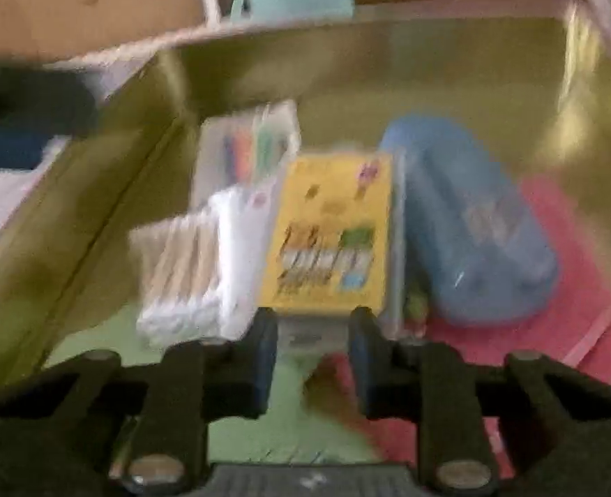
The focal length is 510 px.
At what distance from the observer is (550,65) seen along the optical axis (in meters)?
0.322

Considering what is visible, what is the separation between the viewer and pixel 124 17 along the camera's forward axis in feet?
1.380

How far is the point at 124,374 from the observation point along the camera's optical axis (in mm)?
85

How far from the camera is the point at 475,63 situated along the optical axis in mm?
336

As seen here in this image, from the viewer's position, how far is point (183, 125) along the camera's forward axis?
386mm

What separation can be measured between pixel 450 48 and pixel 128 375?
323mm

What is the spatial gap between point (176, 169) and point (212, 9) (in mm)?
164

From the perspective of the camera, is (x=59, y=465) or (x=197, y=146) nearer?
(x=59, y=465)

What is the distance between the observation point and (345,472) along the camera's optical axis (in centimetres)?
6.0

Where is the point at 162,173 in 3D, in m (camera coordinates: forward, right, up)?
(0.348, -0.099, 0.051)

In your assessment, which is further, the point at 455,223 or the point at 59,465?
the point at 455,223

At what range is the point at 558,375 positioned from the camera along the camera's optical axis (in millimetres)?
80

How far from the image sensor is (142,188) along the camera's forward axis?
1.096 ft

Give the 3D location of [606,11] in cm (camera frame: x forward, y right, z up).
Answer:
(37.2, 27.1, 20.6)

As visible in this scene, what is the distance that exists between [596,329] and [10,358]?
0.873ft

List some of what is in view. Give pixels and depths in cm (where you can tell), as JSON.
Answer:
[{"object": "cotton-swab pack", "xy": [190, 266]}, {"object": "yellow packet", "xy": [333, 231]}, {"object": "blue case", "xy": [469, 210], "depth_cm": 23.2}]

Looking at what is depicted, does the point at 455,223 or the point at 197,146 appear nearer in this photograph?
the point at 455,223

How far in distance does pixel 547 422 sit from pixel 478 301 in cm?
14.9
